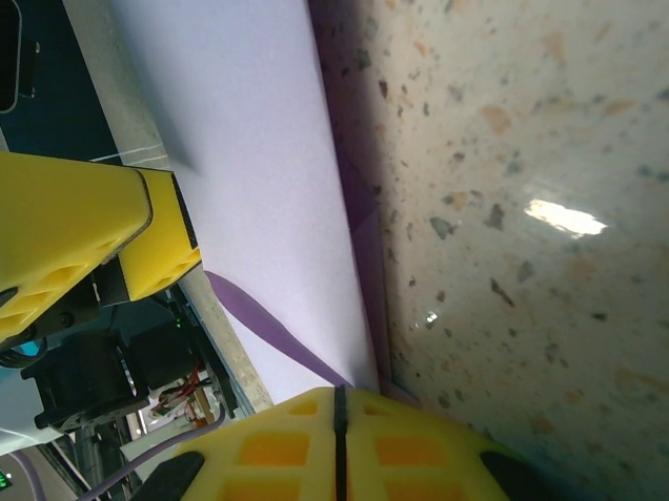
Find the distance between the spot at [288, 112] and the camera. (Unit: m)
=> approx. 0.070 m
What distance separates the spot at [361, 434] from the camera, in m?
=> approx. 0.067 m
Is it the spot at [292, 267] or the spot at [256, 438] that's closer to the camera?
=> the spot at [256, 438]
camera distance: the spot at [237, 65] less than the spot at [142, 357]? Write 1 for yes and 0 for no.
=> 1
What is the distance between the camera and the spot at [68, 257], in m?
=> approx. 0.099 m
What's the spatial distance between the spot at [292, 267] and the spot at [237, 65], in m?
=> approx. 0.043 m
